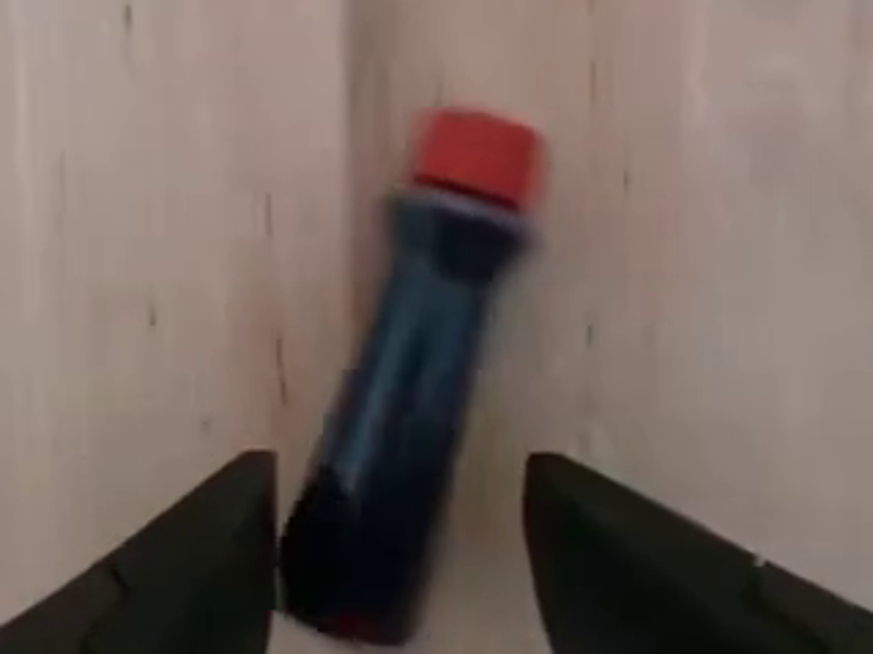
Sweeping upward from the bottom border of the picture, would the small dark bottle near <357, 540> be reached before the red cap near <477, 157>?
Yes.
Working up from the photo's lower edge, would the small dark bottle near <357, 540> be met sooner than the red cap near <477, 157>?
Yes.
